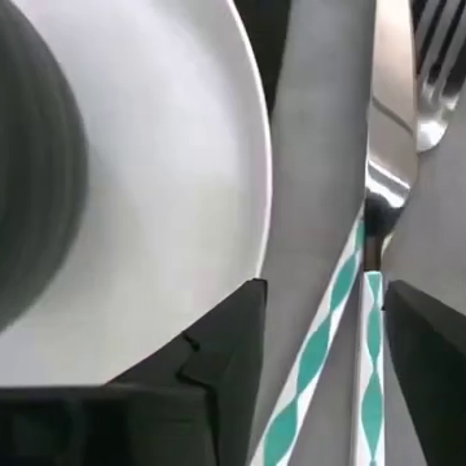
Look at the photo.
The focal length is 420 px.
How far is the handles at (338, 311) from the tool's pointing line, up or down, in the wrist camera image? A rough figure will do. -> Jog 1 inch down.
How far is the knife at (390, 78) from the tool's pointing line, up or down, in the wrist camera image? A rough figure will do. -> Jog 2 inches up.
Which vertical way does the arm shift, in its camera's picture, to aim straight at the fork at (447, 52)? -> Needs to go up.
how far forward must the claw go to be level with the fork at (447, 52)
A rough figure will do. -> 2 inches forward.
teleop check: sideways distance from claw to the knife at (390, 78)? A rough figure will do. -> 1 inch right, roughly.
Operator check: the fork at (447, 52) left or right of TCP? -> Hmm, right.
